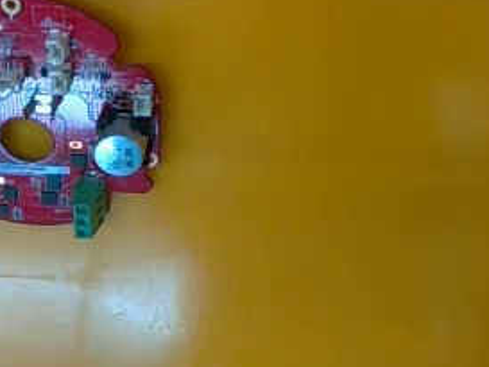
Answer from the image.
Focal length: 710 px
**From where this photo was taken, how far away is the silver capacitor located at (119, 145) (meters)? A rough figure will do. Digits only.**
0.22

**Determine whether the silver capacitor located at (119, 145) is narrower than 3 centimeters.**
yes

